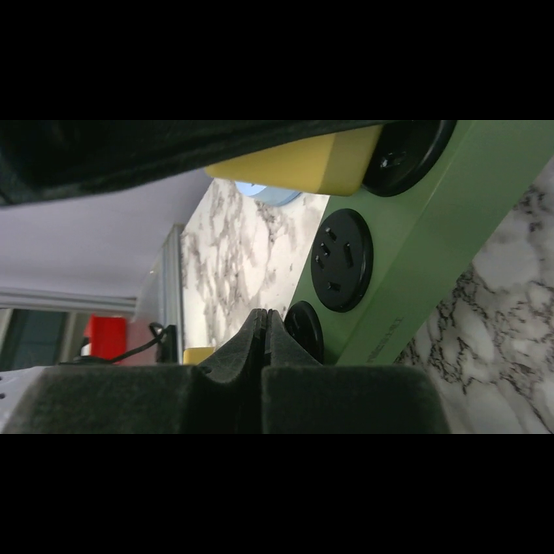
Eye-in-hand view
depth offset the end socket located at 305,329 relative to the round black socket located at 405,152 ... 4 cm.
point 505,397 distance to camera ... 11 cm.
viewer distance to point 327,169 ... 8 cm.
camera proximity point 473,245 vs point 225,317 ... Point 473,245.
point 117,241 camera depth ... 53 cm.
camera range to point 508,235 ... 12 cm.
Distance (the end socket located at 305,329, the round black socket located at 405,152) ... 8 cm.
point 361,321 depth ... 9 cm.
